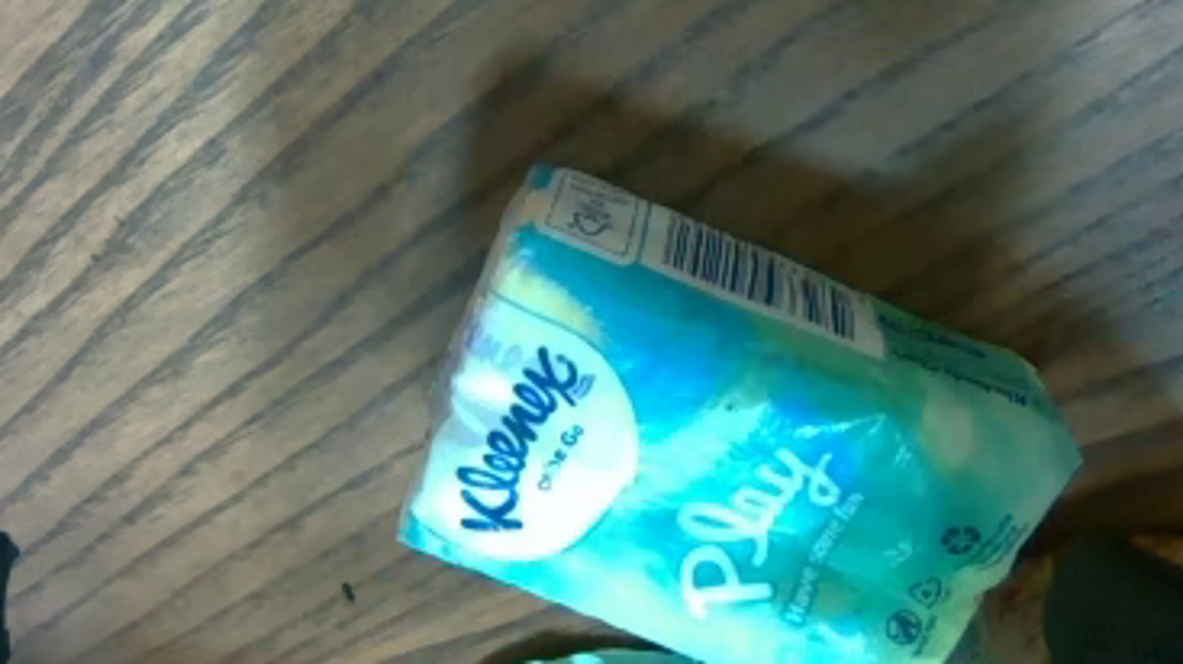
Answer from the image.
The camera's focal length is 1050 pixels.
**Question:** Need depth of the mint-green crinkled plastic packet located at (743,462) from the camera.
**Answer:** Looks like 12.7 centimetres.

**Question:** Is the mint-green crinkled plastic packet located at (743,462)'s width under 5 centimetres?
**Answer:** no

